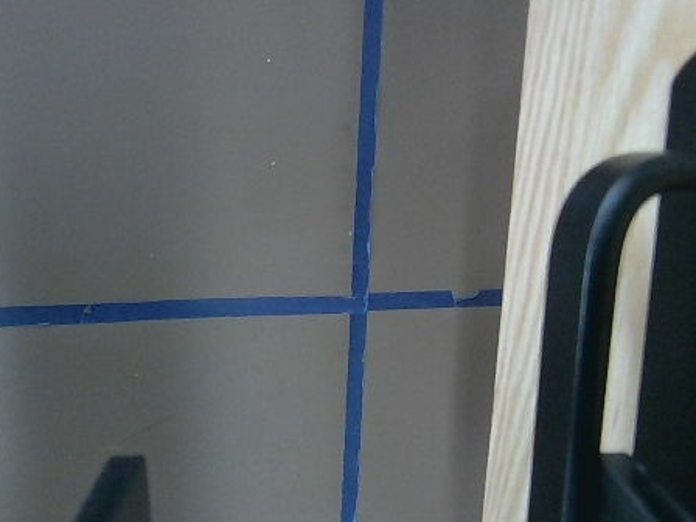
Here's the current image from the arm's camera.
In camera coordinates, the spot at <140, 236> has a depth of 34.7 cm.
The spot at <106, 194> is at a depth of 33.9 cm.
Given the spot at <334, 20> and the spot at <586, 235>, the farther one from the lens is the spot at <334, 20>.
The depth at the spot at <558, 132> is 21.4 cm.
The spot at <19, 185> appears at a camera distance of 32.7 cm.
The picture puts the spot at <75, 277> at a depth of 34.1 cm.
The distance separating the spot at <75, 277> and the spot at <334, 20> is roughly 17.5 cm.
